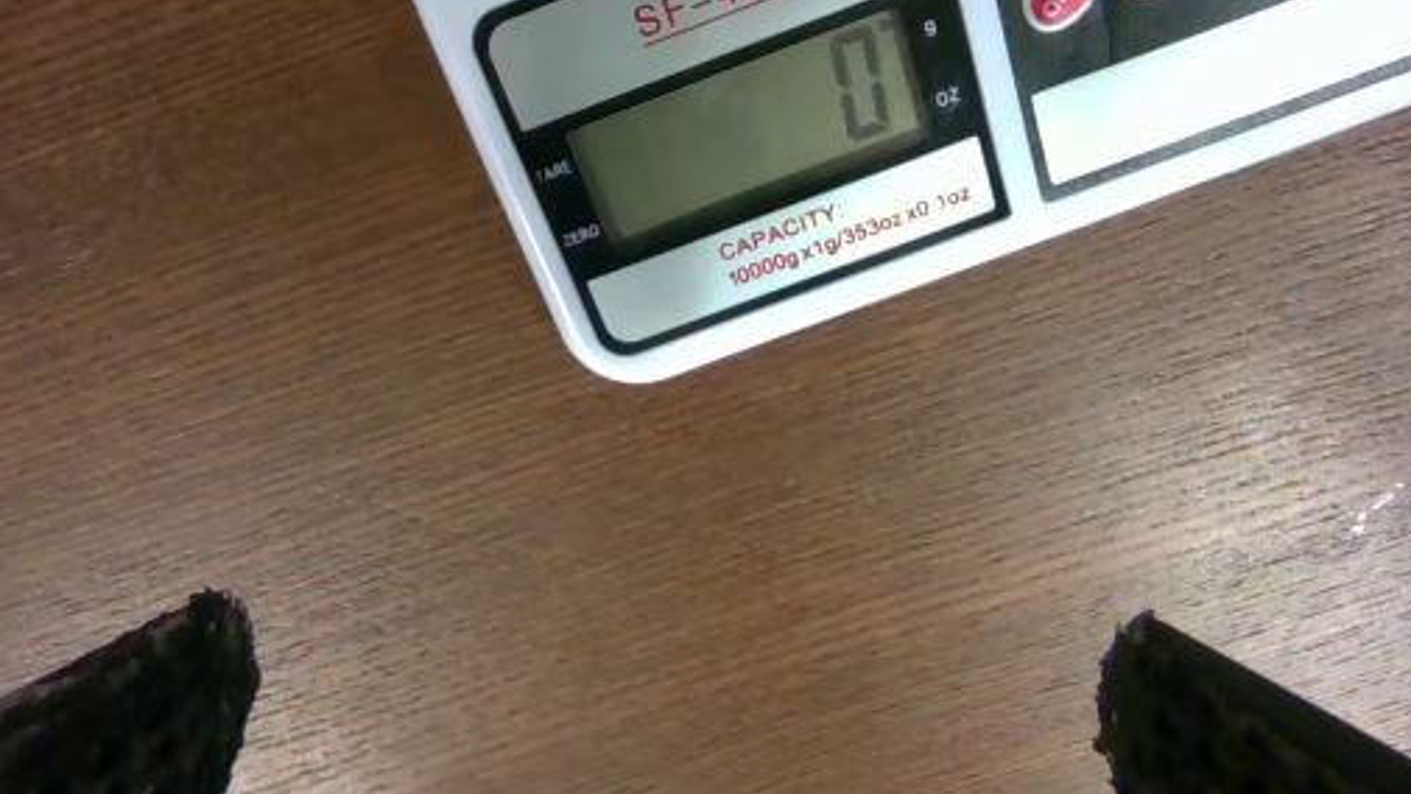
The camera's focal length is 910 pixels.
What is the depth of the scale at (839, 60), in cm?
14.2
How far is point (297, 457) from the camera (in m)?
0.167
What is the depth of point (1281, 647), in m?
0.180
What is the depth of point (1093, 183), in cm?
14.3
